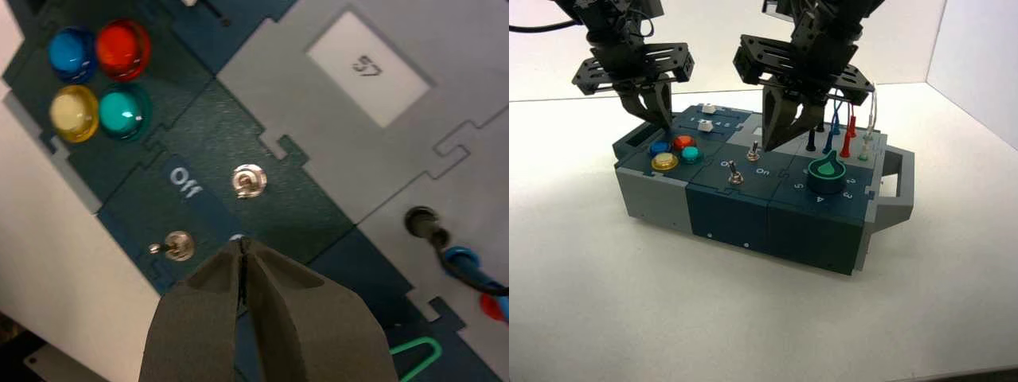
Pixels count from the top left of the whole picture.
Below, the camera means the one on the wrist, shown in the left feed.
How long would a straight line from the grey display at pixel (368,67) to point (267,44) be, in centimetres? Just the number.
4.9
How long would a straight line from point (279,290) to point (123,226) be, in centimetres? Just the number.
13.8
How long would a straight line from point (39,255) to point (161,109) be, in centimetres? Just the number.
23.9
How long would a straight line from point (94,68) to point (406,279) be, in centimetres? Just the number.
20.0
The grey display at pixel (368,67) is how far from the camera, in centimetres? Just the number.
15.8
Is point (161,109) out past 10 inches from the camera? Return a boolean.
false
